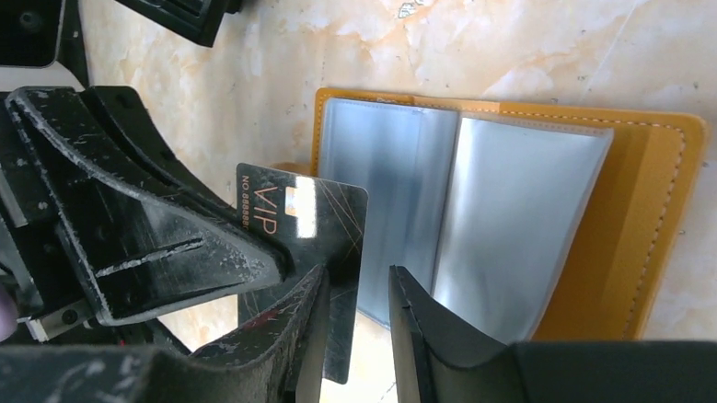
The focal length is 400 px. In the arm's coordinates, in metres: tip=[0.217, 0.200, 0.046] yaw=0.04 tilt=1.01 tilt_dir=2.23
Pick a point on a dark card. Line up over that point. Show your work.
Dark card: at (304, 211)
Where the gripper would land: (360, 272)
Offset right in the picture ~ -0.015 m
Offset up in the picture ~ 0.024 m
Picture right, in the arm's axes = (cos(yaw), sin(yaw)) = (cos(0.04), sin(0.04)) = (0.999, 0.040)
Picture up, in the arm's axes = (-sin(yaw), cos(yaw)) = (-0.040, 0.999)
Move = offset right * picture right + offset up * picture up = -0.015 * (0.999, 0.040) + 0.024 * (-0.040, 0.999) = (-0.016, 0.023) m
New position = tip + move = (0.217, 0.200) + (-0.016, 0.023) = (0.201, 0.223) m
Distance to move = sqrt((-0.016)**2 + 0.023**2) = 0.028 m
Lined up before the move (within 0.02 m)? 0.028 >= 0.02, so no
